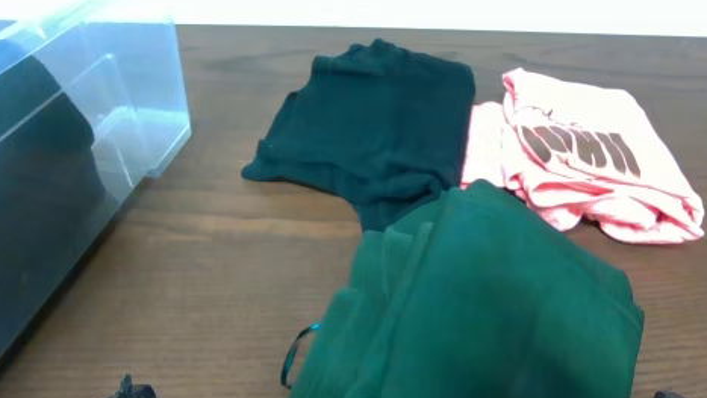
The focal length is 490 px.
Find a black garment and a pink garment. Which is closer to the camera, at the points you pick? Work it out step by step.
Black garment: at (364, 143), depth ≈ 36.3 cm
Pink garment: at (565, 146), depth ≈ 32.3 cm
Comparison: 32.3 < 36.3
Closer to the camera: pink garment
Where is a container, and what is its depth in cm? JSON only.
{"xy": [58, 120], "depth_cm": 24.7}
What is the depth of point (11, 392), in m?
0.236
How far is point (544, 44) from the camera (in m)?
0.548
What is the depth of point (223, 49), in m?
0.509
